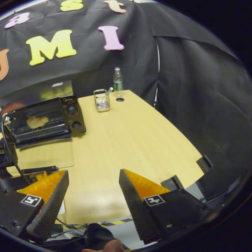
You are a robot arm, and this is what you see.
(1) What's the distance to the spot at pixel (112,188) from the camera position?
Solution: Around 27.4 cm.
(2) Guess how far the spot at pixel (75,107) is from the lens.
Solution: Around 35.6 cm.
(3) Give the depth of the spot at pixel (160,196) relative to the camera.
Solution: Around 7.7 cm.
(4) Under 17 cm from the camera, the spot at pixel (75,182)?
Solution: No.
